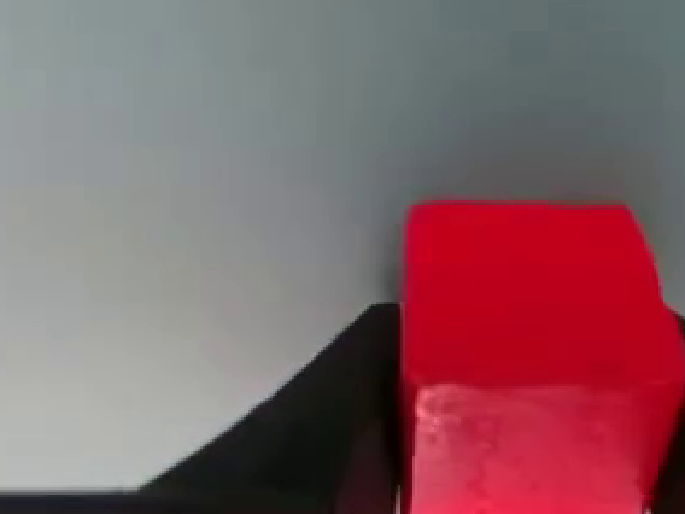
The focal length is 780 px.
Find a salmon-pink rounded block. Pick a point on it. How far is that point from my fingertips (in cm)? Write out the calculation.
Where the fingertips would meet: pixel (511, 330), depth ≈ 10.9 cm
Salmon-pink rounded block: pixel (541, 355), depth ≈ 7.9 cm
Ahead = object depth − fingertip depth = 7.9 − 10.9 = -3.0 cm
Right of the fingertips ≈ 0.0 cm
Down from the fingertips ≈ -0.3 cm
Total distance = √(ahead² + right² + down²) = √((-3.0)² + 0.0² + (-0.3)²) = 3.0 cm
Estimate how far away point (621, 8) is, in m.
0.08
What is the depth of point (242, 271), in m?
0.10
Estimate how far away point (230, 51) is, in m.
0.09
